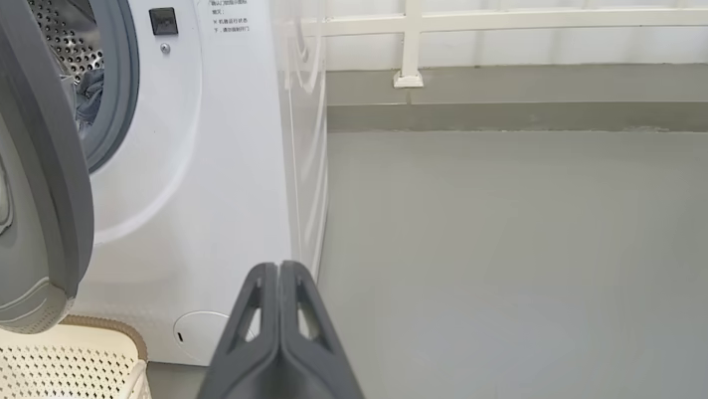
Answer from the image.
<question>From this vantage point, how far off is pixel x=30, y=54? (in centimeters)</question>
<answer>20.4 centimeters.</answer>
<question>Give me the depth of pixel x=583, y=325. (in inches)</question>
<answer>26.8 inches.</answer>
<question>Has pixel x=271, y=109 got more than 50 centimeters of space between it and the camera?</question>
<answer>No.</answer>
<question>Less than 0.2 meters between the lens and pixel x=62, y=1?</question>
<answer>No.</answer>
